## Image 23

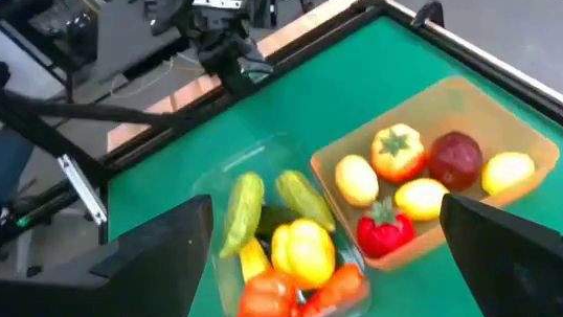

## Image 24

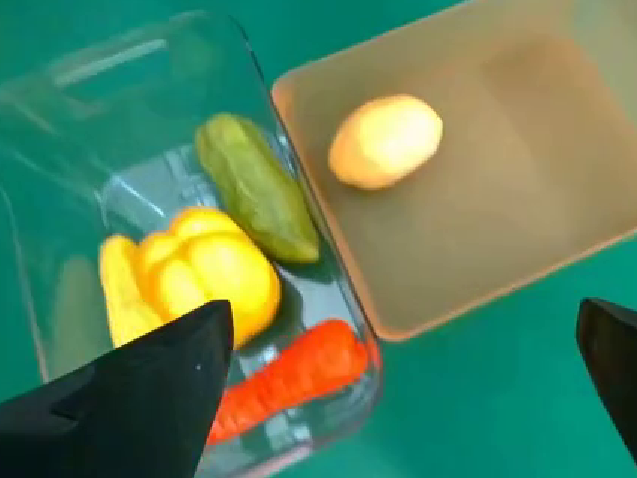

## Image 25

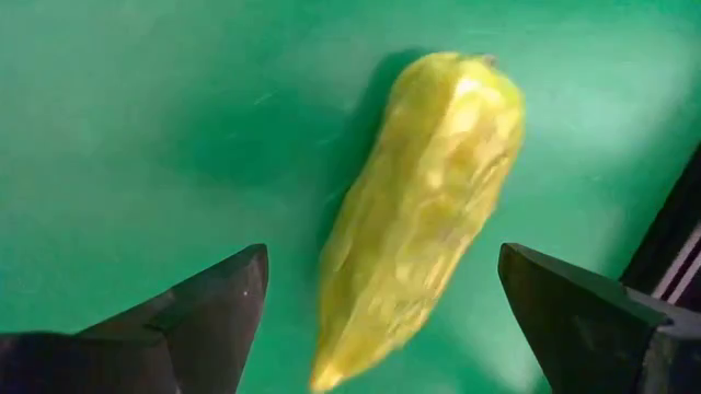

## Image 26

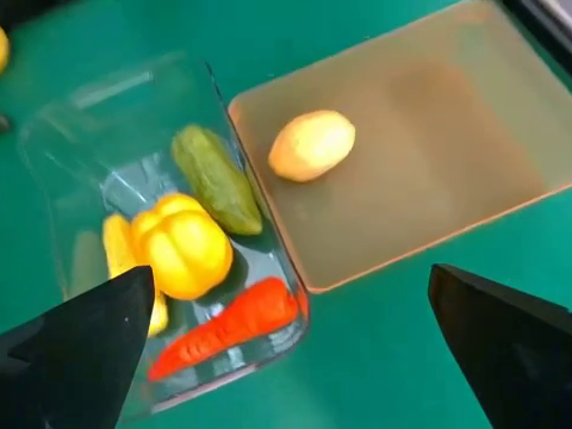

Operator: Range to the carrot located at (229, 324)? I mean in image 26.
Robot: 12.2 inches
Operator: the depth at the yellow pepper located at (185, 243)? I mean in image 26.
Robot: 11.2 inches
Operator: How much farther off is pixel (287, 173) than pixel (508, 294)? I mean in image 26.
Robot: 10.2 inches
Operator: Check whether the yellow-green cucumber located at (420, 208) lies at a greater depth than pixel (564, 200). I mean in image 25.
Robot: No
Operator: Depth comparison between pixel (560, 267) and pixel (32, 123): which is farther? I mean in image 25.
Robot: Pixel (32, 123)
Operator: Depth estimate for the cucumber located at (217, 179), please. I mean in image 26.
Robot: 13.0 inches
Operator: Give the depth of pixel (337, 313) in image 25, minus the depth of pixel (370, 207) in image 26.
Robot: -9.4 inches
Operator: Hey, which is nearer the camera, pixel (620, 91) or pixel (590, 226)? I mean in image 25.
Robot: Pixel (620, 91)
